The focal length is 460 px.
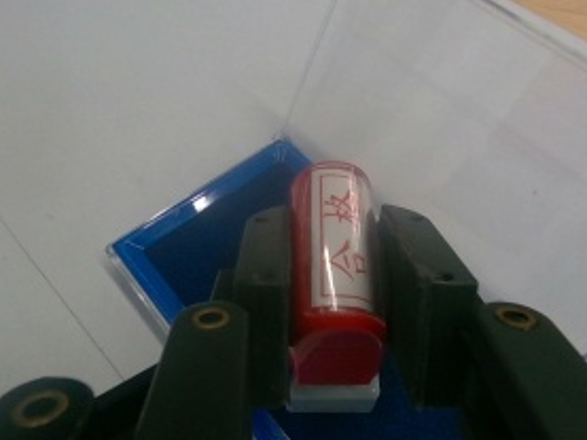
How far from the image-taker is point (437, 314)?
73 millimetres

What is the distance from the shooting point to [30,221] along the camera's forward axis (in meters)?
0.190

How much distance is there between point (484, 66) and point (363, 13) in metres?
0.066

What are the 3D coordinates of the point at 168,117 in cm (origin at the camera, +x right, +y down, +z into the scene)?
(-6.0, -5.0, 22.2)

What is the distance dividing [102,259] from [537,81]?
211 millimetres

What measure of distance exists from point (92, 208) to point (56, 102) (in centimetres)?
6.9

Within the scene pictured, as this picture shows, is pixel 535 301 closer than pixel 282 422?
No

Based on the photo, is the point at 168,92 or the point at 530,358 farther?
the point at 168,92

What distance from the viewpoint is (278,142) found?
0.194m

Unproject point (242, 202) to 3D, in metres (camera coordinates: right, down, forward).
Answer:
(-0.020, -0.007, 0.181)

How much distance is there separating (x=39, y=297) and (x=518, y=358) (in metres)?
0.169

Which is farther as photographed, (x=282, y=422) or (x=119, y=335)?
(x=119, y=335)

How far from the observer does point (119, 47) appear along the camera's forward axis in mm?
247

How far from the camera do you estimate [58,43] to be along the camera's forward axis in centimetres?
24.8

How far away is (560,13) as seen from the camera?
0.309 meters

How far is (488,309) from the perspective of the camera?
72 mm

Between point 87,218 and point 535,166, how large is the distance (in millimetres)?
202

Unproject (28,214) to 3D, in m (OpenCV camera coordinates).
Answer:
(-0.110, -0.002, 0.191)

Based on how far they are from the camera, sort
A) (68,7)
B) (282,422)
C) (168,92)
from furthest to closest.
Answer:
(68,7)
(168,92)
(282,422)

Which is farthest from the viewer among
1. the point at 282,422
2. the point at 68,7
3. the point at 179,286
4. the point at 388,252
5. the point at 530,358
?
the point at 68,7

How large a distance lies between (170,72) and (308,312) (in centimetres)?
19.1

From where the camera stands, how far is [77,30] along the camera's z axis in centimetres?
25.3

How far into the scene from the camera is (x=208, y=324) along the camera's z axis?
0.069 metres
